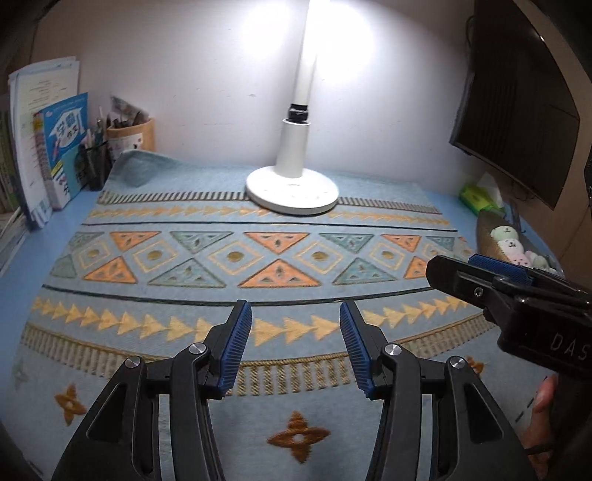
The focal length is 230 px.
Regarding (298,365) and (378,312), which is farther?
(378,312)

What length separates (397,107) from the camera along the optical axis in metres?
0.370

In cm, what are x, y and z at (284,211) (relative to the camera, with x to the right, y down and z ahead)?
(-1.3, -4.9, 31.4)

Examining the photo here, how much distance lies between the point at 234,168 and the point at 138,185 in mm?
186

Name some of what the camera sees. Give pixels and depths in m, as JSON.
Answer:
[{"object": "patterned mat", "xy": [185, 207], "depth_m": 0.300}]

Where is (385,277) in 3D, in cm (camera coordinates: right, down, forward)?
(10.9, 3.6, 25.3)

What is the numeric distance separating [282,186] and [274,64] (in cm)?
22.8

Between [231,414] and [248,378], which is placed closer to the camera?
[231,414]

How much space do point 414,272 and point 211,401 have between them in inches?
10.60

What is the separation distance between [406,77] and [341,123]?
0.590ft

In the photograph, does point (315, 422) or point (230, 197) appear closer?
point (315, 422)

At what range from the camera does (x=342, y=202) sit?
0.372 meters

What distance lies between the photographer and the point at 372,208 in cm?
37.5

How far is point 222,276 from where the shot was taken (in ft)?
0.726

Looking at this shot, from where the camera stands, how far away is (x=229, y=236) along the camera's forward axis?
26.7 cm

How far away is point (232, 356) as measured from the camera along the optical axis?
80 mm

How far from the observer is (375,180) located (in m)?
0.474

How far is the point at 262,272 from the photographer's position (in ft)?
0.766
